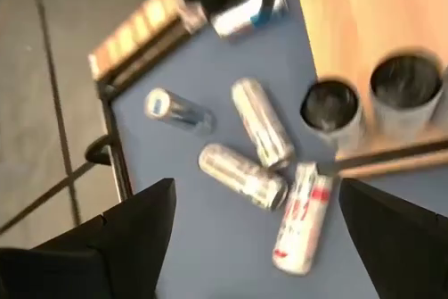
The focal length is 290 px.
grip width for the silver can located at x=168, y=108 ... 0.05 metres
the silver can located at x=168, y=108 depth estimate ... 0.46 metres
